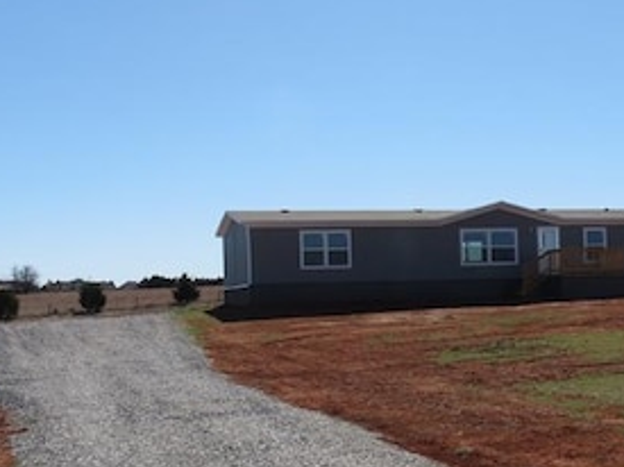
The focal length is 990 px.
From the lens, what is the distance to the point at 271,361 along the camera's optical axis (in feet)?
74.6

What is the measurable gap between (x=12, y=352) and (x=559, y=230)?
2170 centimetres

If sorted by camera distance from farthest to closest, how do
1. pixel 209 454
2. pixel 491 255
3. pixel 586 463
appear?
pixel 491 255 → pixel 209 454 → pixel 586 463

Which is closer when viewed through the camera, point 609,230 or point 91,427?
point 91,427

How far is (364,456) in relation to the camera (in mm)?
11029

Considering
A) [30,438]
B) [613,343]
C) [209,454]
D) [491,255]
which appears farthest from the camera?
[491,255]

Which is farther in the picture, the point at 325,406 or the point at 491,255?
the point at 491,255

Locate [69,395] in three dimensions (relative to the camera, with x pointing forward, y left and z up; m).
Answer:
(18.71, 4.49, -3.05)

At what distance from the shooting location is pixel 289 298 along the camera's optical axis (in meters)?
36.5

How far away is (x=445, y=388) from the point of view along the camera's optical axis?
16627 millimetres

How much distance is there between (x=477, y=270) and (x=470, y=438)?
1060 inches

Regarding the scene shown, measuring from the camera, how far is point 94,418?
1563 centimetres

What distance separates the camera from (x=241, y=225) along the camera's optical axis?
122ft

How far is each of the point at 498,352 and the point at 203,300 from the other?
98.9 ft

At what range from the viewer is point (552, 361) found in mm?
19085

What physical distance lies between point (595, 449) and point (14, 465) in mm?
6854

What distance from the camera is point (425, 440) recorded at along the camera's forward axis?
38.9ft

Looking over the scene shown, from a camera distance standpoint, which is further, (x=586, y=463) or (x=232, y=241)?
(x=232, y=241)

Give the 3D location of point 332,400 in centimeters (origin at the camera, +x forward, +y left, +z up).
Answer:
(1610, -34, -274)

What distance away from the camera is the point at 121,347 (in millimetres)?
27406

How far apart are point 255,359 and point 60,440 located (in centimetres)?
1002

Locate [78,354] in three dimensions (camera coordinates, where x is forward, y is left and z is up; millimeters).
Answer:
(26321, 6061, -3213)

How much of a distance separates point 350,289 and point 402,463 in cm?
2657
